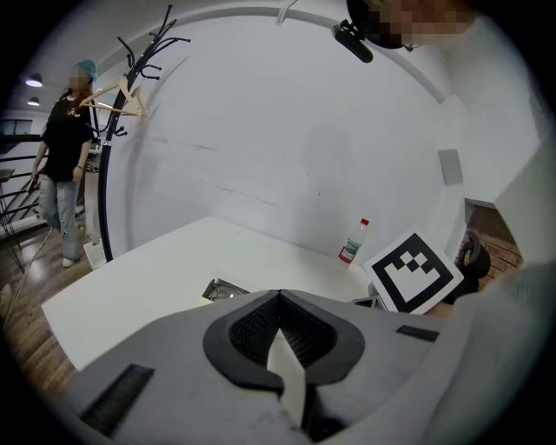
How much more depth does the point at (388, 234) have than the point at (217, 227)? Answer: ~9.5 centimeters
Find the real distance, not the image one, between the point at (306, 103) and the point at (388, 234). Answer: ~78.2 centimeters
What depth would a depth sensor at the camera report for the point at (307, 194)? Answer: ~56.2 centimeters
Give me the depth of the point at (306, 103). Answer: ~47.1 centimeters
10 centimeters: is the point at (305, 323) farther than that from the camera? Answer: no
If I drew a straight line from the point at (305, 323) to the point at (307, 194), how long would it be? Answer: ~53.7 centimeters
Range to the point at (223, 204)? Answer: ~57.8 centimeters
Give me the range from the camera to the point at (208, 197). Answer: ~57.2 centimeters
